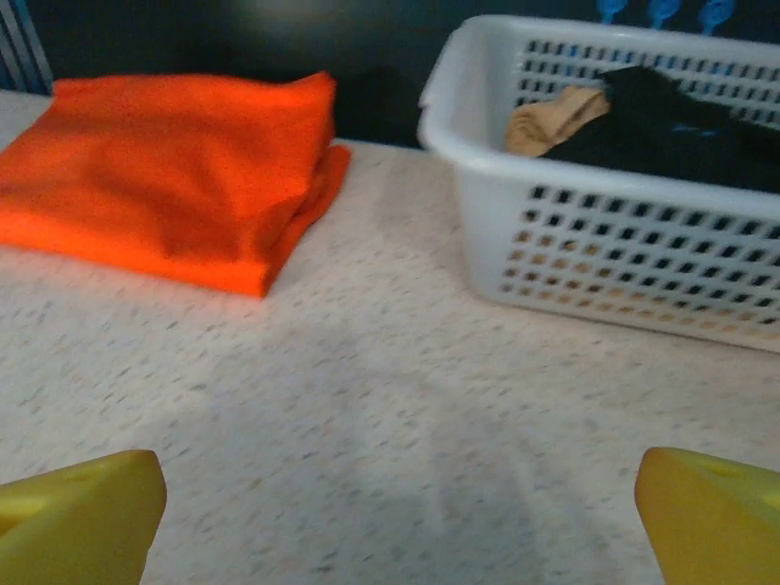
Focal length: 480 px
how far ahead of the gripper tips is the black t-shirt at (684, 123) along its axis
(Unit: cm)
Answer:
Roughly 24 cm
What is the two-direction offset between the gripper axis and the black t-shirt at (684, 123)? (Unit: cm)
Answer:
18 cm right, then 4 cm up
